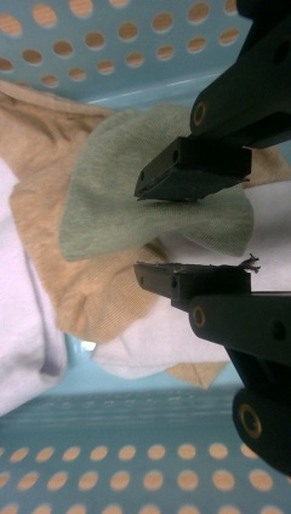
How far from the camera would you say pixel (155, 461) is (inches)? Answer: 4.9 inches
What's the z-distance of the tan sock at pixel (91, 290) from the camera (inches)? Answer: 5.5 inches
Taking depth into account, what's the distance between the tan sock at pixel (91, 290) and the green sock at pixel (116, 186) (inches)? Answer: 2.5 inches
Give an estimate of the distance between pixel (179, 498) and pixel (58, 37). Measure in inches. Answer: 7.8 inches
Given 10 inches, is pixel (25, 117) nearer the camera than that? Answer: yes
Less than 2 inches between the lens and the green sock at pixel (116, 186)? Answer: no
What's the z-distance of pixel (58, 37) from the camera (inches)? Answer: 4.4 inches
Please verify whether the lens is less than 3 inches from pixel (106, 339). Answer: no
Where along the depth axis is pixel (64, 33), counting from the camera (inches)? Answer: 4.3 inches
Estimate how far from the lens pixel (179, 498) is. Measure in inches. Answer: 4.1 inches
